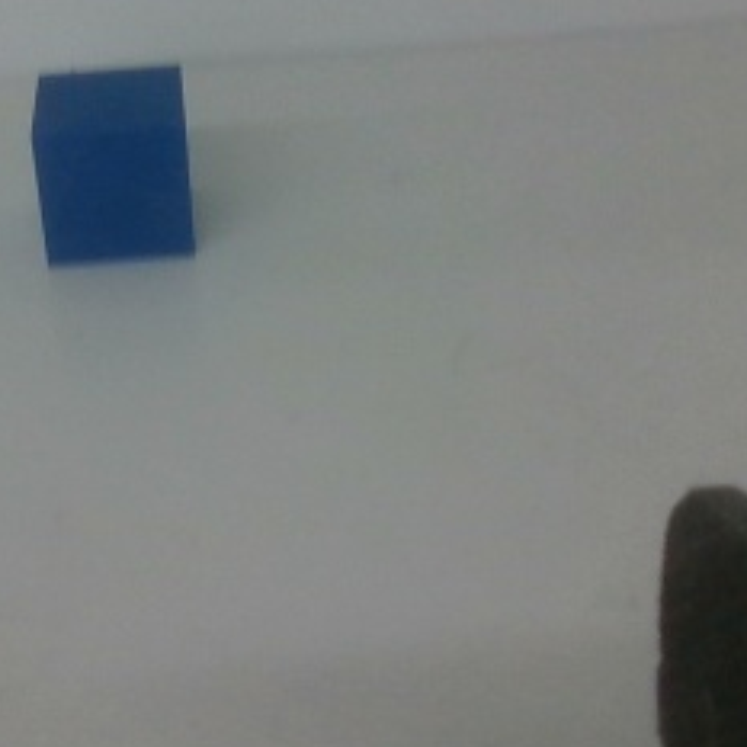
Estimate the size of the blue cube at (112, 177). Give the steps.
Actual size: about 6.7 cm
Opposite edges: (104, 73), (119, 261)
Size in the image = sqrt((119 - 104)^2 + (261 - 73)^2) = 189 px
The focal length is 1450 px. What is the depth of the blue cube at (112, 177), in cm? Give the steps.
Depth = focal length * actual size / size in the image = 1450 * 6.7 / 189 = 51.4 cm
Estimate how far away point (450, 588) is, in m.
0.351
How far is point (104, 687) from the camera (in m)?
0.330
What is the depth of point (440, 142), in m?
0.561
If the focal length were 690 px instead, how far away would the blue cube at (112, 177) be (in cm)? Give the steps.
Depth = focal length * actual size / size in the image = 690 * 6.7 / 189 = 24.5 cm
